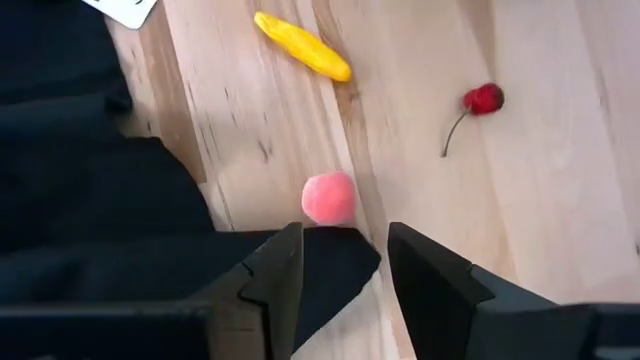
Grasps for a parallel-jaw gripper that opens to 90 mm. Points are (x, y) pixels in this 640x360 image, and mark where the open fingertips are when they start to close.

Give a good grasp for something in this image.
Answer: [[477, 133], [480, 73]]

